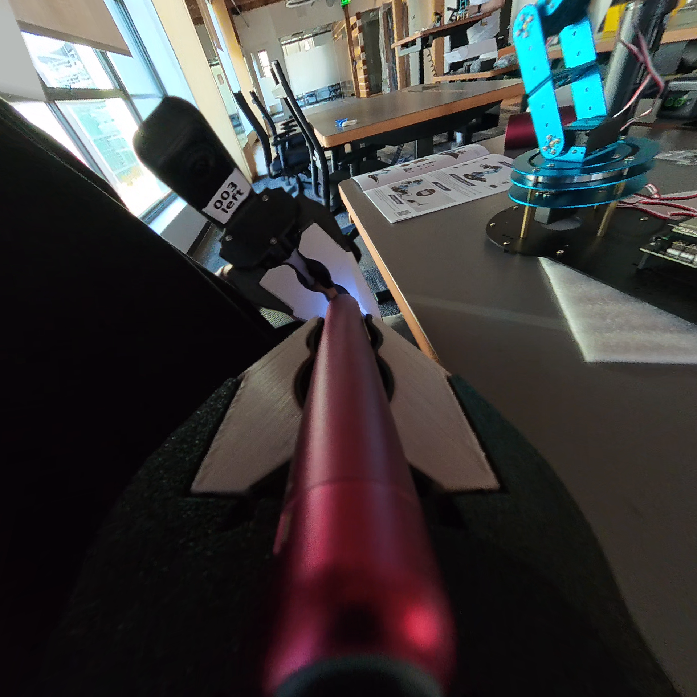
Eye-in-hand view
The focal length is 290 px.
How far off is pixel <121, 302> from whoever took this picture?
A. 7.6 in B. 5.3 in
A
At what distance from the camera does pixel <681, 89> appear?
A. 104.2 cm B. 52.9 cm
B
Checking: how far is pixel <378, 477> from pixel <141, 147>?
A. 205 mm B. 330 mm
A
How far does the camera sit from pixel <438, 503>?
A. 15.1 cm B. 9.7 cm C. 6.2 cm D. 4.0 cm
C
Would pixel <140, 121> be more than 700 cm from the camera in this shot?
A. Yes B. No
B
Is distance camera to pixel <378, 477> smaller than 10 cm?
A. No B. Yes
B
